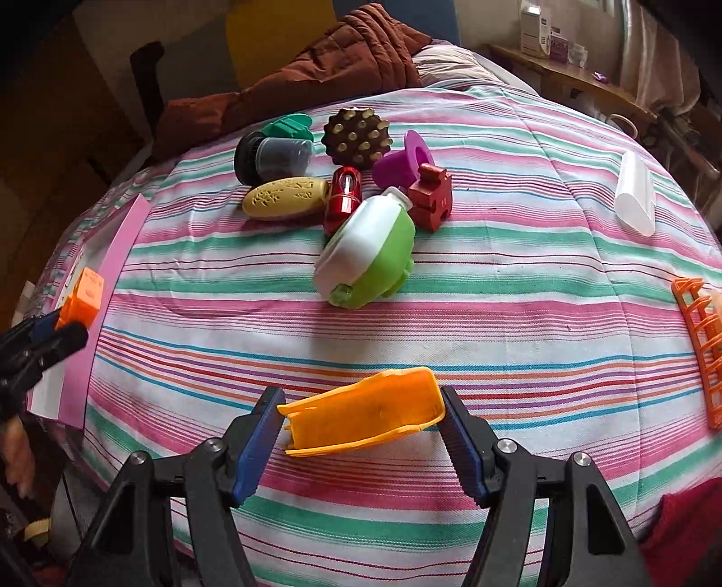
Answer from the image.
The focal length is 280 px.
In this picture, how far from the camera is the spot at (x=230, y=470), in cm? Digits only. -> 6.4
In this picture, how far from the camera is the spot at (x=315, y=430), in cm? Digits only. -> 11.2
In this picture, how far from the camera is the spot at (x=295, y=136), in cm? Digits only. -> 24.2
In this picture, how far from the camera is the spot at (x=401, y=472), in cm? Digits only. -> 11.2
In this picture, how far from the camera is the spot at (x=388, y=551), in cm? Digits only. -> 9.2
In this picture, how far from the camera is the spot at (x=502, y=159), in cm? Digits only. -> 21.5
